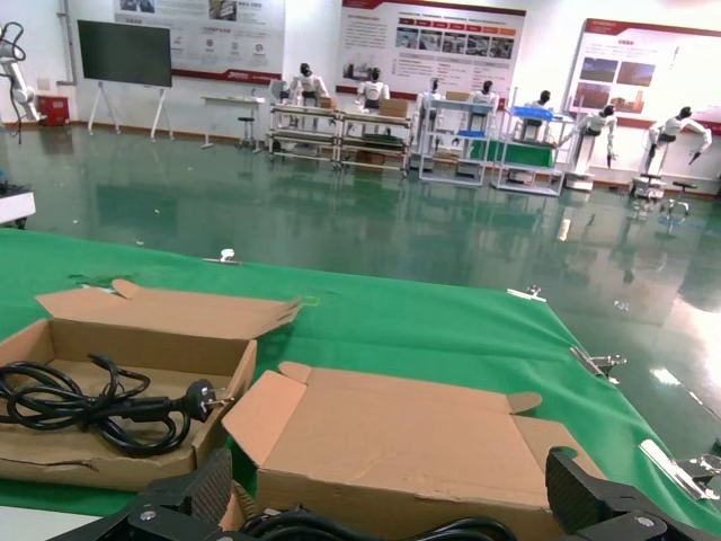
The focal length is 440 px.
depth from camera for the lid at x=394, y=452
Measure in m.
approximately 0.38 m
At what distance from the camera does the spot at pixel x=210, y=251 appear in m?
approximately 3.31 m
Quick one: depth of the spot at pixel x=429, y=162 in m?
approximately 6.37 m
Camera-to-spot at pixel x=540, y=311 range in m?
approximately 0.79 m
